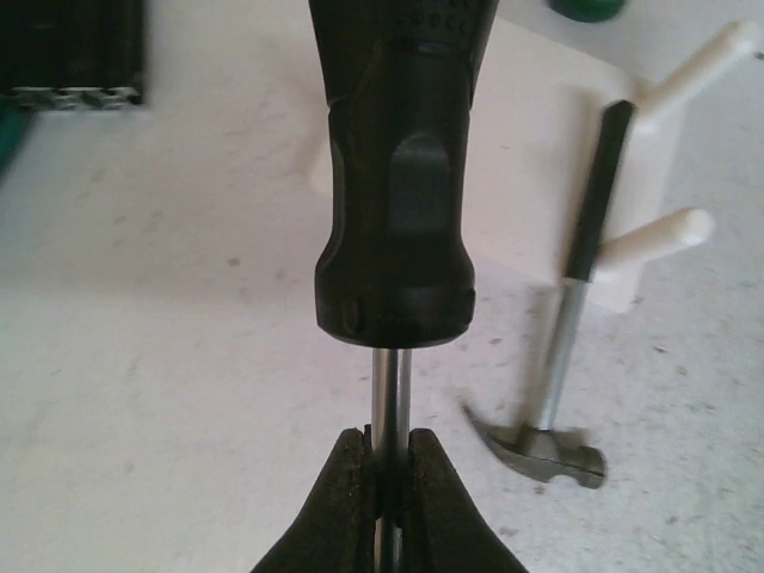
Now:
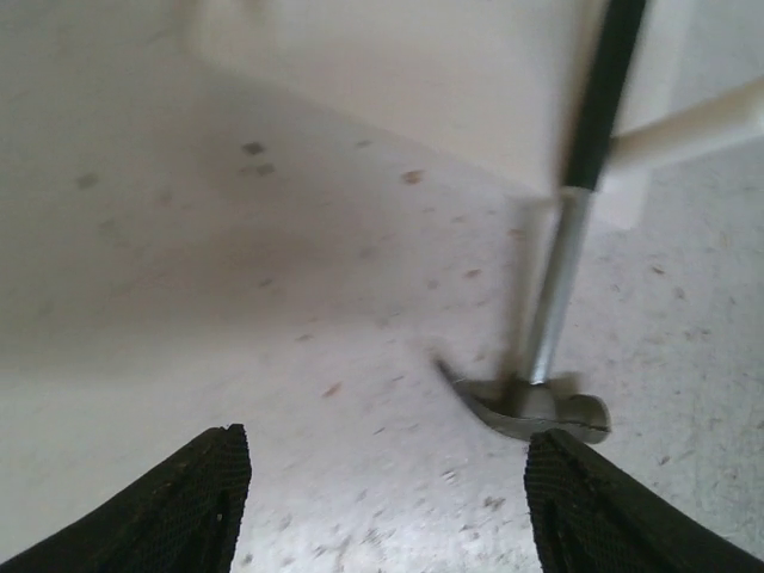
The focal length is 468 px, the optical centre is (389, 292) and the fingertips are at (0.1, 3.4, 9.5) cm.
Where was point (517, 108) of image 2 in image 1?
[531, 219]
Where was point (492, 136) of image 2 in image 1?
[511, 239]
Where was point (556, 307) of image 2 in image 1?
[557, 370]
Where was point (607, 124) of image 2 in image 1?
[594, 233]
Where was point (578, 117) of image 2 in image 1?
[575, 227]
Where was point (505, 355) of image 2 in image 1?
[521, 407]
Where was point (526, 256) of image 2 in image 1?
[539, 330]
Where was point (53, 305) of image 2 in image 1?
[203, 340]
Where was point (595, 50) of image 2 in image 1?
[586, 181]
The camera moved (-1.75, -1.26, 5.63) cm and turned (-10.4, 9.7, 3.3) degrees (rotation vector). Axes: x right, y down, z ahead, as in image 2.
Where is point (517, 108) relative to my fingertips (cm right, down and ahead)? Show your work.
In image 1: (531, 219)
Lens distortion: small
Corrected for the turn = (531, 219) rotated by (10.4, -9.7, -3.3) degrees = (445, 127)
Disparity in x = 445 - 517 = -72 px
Pixels from centre = 445 - 389 = 56 px
Depth = (focal length * move right - pixels from centre * move ahead) / disparity = (468 * (-1.75) - 56 * 5.63) / (-72) = (-819 - 315.28) / (-72) = -1134.28 / (-72) = 15.8 cm
Right of the camera = (x - centre x) * depth / focal length = (517 - 389) * 15.8 / 468 = 4.3 cm
Down from the camera = (y - centre y) * depth / focal length = (108 - 292) * 15.8 / 468 = -6.2 cm
Offset = (right, down, depth) - fingertips = (4.3, -6.2, 15.8) - (0.1, 3.4, 9.5) = (4.2, -9.6, 6.3) cm
Would the fingertips close on that exact spot? no
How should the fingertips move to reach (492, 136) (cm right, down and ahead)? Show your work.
In image 1: (511, 239)
Lens distortion: small
Corrected for the turn = (511, 239) rotated by (10.4, -9.7, -3.3) degrees = (426, 148)
Disparity in x = 426 - 492 = -66 px
Pixels from centre = 426 - 389 = 37 px
Depth = (focal length * move right - pixels from centre * move ahead) / disparity = (468 * (-1.75) - 37 * 5.63) / (-66) = (-819 - 208.31) / (-66) = -1027.31 / (-66) = 15.6 cm
Right of the camera = (x - centre x) * depth / focal length = (492 - 389) * 15.6 / 468 = 3.4 cm
Down from the camera = (y - centre y) * depth / focal length = (136 - 292) * 15.6 / 468 = -5.2 cm
Offset = (right, down, depth) - fingertips = (3.4, -5.2, 15.6) - (0.1, 3.4, 9.5) = (3.3, -8.6, 6.1) cm
Would the fingertips close on that exact spot? no
